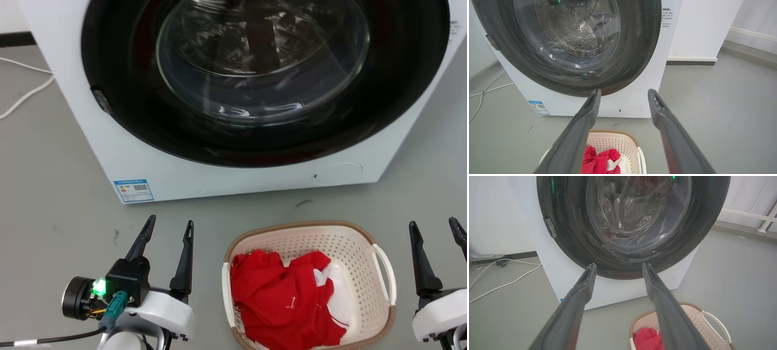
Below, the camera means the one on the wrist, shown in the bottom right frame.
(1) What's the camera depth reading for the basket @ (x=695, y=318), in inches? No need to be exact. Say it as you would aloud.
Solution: Eighteen inches.
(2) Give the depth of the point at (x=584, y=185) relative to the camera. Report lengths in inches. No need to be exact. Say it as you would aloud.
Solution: Eleven inches.
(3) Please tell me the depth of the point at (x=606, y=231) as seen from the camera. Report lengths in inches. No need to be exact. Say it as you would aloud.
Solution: Fifteen inches.
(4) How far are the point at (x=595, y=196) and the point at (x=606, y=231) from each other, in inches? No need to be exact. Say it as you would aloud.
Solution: Four inches.
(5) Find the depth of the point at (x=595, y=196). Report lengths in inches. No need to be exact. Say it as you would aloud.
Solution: Twelve inches.
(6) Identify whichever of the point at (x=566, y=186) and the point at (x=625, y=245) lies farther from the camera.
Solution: The point at (x=625, y=245).
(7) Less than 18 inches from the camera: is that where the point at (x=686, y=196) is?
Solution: Yes.
